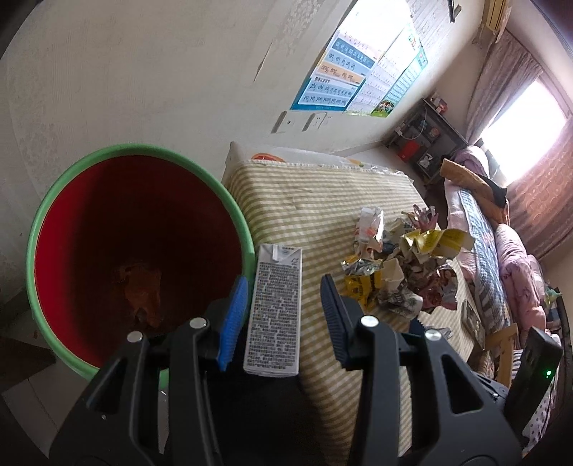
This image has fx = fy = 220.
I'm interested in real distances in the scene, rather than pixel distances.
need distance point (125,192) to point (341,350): 29.0 cm
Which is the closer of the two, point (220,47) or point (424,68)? point (220,47)
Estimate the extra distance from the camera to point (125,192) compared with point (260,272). 5.6 cm
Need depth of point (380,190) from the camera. 45.0 cm
